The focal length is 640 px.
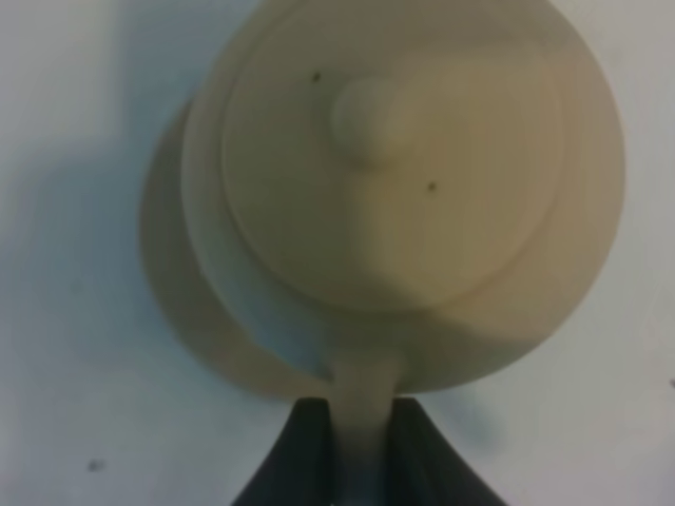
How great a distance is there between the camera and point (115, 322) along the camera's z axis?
201 mm

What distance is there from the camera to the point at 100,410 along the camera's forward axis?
0.198 meters

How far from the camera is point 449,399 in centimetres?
19.1

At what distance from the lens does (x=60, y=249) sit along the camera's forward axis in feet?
0.675

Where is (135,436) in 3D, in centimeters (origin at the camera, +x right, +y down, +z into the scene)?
(-6.1, 5.7, 19.6)

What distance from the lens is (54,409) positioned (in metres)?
0.198

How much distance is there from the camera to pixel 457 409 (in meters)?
0.191

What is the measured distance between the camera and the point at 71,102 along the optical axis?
214 mm

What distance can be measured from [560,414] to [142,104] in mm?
163

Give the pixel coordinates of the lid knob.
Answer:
[364, 115]

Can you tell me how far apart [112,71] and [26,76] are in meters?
0.029

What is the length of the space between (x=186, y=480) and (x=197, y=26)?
0.476 ft

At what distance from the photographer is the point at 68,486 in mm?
194

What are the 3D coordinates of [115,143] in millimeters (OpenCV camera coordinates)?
(-72, -34, 210)

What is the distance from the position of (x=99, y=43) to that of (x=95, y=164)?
0.042 meters
